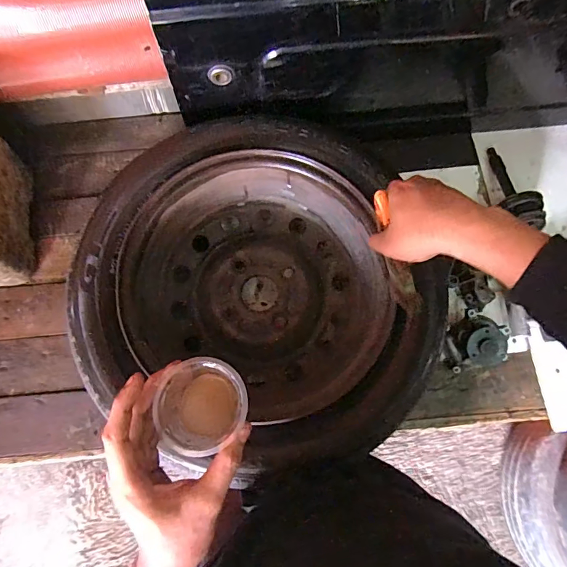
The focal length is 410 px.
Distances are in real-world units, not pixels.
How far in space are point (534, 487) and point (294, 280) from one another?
96.4cm

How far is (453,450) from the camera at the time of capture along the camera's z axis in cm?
130.6

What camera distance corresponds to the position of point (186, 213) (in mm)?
663

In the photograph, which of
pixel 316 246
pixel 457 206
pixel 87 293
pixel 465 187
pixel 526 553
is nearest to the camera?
pixel 457 206

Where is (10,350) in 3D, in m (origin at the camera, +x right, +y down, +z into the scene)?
(-0.475, 0.117, 0.704)

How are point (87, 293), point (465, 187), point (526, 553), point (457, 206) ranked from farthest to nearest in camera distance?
1. point (526, 553)
2. point (465, 187)
3. point (87, 293)
4. point (457, 206)

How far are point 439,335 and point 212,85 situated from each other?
1.572ft

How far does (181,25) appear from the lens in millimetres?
504

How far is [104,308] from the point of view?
1.860 ft

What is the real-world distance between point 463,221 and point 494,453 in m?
1.223

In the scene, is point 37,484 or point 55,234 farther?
point 37,484

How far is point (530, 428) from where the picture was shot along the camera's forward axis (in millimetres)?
1193

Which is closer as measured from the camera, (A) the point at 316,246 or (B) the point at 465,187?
(A) the point at 316,246

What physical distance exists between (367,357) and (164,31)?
48.6 centimetres

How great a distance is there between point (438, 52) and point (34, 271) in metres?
0.873

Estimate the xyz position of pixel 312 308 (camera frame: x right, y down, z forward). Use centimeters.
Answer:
(4.7, 4.2, 67.9)

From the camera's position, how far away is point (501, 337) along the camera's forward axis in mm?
664

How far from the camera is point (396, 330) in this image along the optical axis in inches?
21.73

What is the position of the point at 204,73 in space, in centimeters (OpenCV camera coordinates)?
(-11.2, -29.4, 57.8)

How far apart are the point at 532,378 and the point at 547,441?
1.864 ft

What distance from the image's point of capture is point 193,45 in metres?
0.532

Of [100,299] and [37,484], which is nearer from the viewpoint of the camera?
[100,299]

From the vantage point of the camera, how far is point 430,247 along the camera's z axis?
383 mm
